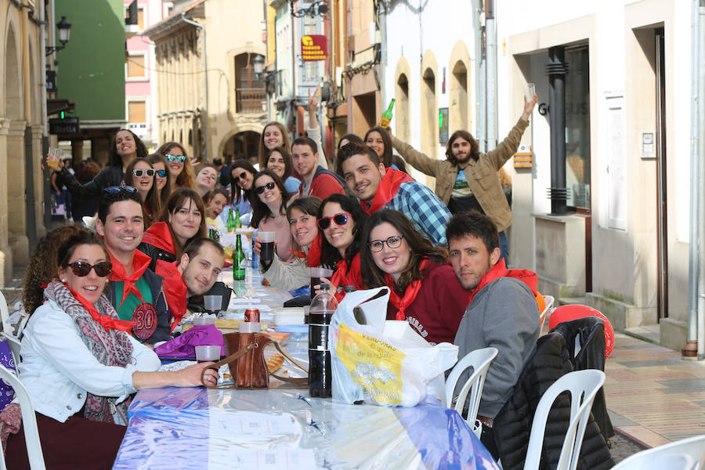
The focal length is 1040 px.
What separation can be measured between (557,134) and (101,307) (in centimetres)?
748

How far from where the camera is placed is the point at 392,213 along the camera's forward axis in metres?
4.84

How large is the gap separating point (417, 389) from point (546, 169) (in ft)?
28.1

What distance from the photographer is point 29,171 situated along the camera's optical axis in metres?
18.2

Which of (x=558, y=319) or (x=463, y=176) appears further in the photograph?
(x=463, y=176)

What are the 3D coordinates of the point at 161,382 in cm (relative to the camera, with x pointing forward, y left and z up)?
(378, 69, -54)

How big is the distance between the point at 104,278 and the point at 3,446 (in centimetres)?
80

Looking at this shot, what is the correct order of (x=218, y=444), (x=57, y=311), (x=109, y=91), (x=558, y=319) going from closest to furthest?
(x=218, y=444)
(x=57, y=311)
(x=558, y=319)
(x=109, y=91)

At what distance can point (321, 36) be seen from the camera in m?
27.2

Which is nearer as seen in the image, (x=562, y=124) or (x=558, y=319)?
(x=558, y=319)

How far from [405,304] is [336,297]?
0.58 metres

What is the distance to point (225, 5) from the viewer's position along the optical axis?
48156 millimetres

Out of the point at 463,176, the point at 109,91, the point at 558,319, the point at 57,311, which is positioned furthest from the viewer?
the point at 109,91

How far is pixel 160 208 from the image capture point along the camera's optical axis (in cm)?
724

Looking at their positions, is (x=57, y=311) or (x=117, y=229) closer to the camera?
(x=57, y=311)

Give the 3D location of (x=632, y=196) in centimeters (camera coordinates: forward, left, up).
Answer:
(884, -238, 33)

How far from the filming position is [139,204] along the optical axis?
5262mm

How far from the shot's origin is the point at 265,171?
308 inches

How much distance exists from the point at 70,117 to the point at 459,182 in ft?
54.7

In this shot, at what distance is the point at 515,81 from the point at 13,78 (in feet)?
30.0

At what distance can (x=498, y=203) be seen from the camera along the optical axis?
31.8 feet

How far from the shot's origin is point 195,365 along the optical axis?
3.78 metres

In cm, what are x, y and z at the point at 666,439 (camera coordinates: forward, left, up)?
(555, -168, -110)
